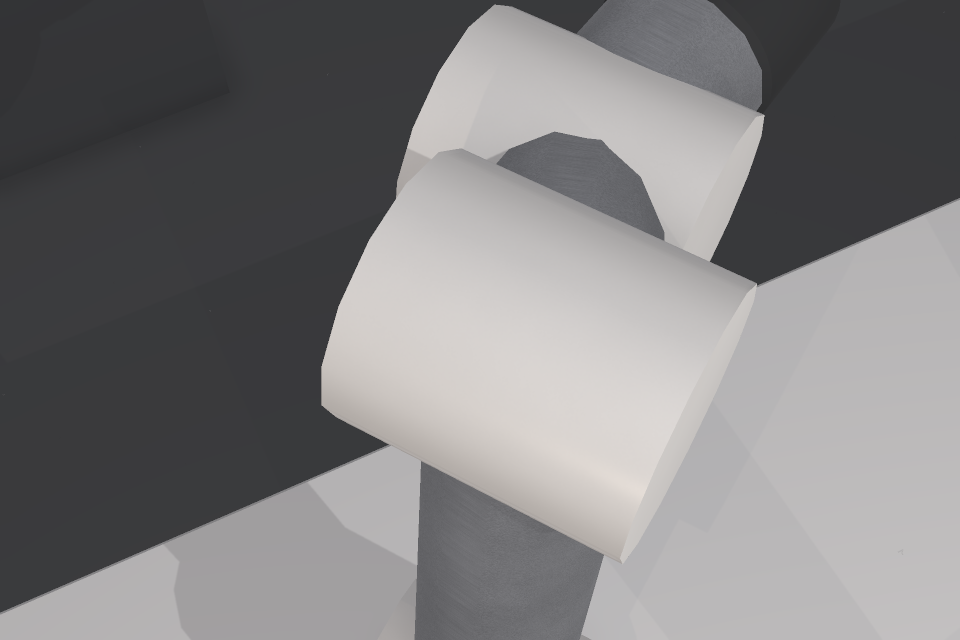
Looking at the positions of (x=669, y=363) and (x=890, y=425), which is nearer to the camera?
(x=669, y=363)

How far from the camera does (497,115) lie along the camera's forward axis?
0.50 meters

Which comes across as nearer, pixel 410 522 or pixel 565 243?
pixel 565 243

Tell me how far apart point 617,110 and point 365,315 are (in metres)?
0.13

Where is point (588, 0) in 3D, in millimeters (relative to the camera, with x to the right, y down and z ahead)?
(138, -406, 1908)

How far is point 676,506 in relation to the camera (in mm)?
903

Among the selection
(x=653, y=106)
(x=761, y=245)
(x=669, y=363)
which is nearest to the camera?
(x=669, y=363)

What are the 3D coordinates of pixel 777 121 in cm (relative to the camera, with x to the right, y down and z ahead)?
(36.2, -24.1, 182.4)

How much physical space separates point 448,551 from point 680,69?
18.6cm

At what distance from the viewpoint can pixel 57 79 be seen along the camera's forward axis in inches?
66.72

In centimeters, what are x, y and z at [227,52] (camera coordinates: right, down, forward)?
(-31.7, -33.6, 188.3)

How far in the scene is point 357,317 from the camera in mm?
422

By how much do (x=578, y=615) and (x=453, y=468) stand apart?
0.519 ft

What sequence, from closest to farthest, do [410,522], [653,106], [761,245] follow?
[653,106] → [410,522] → [761,245]

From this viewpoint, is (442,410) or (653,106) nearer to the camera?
(442,410)

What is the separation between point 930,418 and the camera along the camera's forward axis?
3.036 feet

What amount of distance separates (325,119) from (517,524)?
4.622 feet

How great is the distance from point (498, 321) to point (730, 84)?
0.17 metres

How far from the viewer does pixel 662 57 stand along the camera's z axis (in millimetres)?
521

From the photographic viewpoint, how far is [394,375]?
1.392 ft

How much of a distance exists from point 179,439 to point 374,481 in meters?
0.79

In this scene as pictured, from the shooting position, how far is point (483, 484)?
436 mm

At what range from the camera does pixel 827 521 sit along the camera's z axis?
0.90 metres
